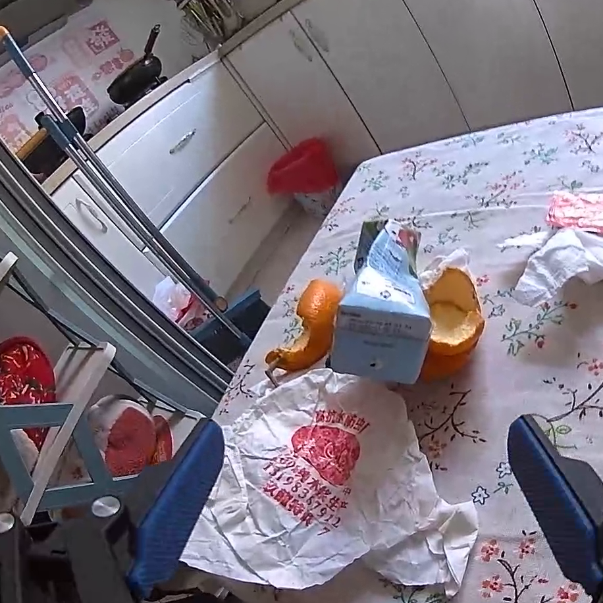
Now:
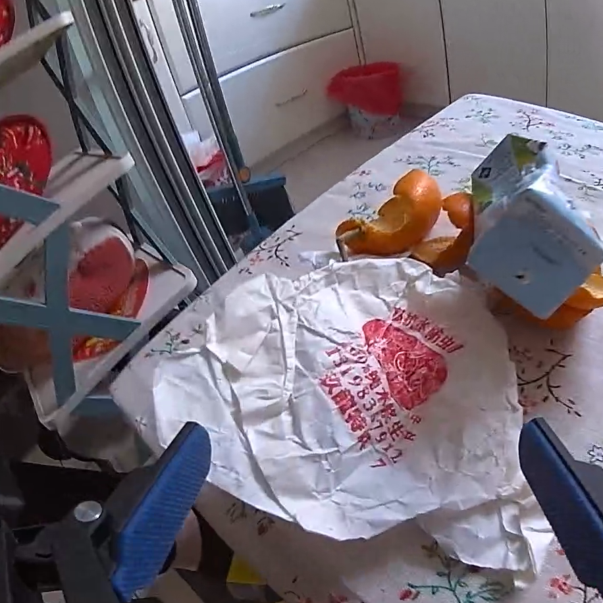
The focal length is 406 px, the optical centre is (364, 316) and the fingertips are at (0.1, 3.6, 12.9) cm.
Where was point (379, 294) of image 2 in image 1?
[299, 407]
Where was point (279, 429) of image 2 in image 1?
[246, 528]
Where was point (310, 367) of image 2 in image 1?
[255, 481]
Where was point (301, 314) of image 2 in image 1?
[241, 448]
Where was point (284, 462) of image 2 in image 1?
[253, 548]
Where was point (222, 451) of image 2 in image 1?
[214, 553]
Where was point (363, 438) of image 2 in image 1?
[306, 517]
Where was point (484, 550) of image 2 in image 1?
[420, 572]
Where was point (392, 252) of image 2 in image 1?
[311, 363]
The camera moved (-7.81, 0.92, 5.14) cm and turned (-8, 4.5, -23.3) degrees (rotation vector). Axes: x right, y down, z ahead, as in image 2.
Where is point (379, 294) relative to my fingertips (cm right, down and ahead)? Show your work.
Match in image 1: (299, 407)
Lens distortion: small
Corrected for the turn = (299, 407) rotated by (8, -4.5, 23.3) degrees = (248, 312)
Shift in x = 248 - 379 = -131 px
Pixels from centre = 248 - 364 = -116 px
Depth = (focal length * move right - pixels from centre * move ahead) / shift = (406 * (-7.81) - (-116) * 5.14) / (-131) = (-3170.86 - (-596.24)) / (-131) = -2574.62 / (-131) = 19.7 cm
Right of the camera = (x - centre x) * depth / focal length = (379 - 364) * 19.7 / 406 = 0.7 cm
Down from the camera = (y - centre y) * depth / focal length = (294 - 316) * 19.7 / 406 = -1.1 cm
Offset = (right, down, depth) - fingertips = (0.7, -1.1, 19.7) - (0.1, 3.6, 12.9) = (0.6, -4.7, 6.8) cm
Would the fingertips close on that exact spot? no
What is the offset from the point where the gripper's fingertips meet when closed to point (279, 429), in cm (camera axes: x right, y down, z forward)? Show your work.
Match in image 1: (246, 528)
Lens distortion: too large to triangulate
Depth by eye ≈ 13.3 cm
Right of the camera ≈ -2.9 cm
Down from the camera ≈ 3.9 cm
Offset = (right, down, depth) - fingertips = (-2.9, 3.9, 13.3) - (0.1, 3.6, 12.9) = (-3.0, 0.3, 0.4) cm
Would the fingertips close on that exact spot? maybe
